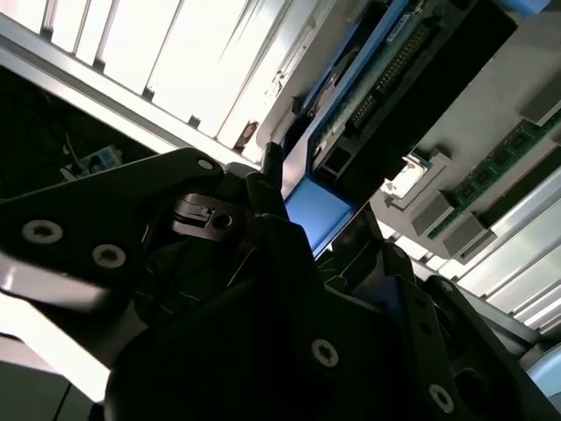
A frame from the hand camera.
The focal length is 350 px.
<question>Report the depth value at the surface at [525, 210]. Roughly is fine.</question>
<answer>Approx. 289 mm</answer>
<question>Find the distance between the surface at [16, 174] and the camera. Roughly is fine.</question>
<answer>Approx. 1235 mm</answer>
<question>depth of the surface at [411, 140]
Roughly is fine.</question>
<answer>Approx. 109 mm</answer>
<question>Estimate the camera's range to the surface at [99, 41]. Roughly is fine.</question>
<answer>Approx. 245 mm</answer>
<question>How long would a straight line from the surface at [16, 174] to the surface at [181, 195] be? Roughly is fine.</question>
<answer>Approx. 1468 mm</answer>
